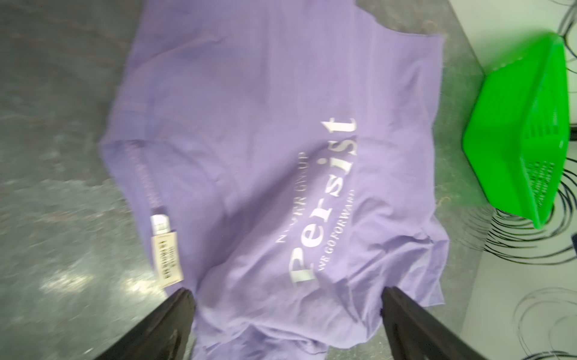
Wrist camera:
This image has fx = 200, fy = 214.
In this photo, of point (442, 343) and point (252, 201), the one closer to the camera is point (442, 343).
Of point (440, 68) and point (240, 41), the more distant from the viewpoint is point (440, 68).
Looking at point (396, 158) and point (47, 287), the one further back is point (396, 158).
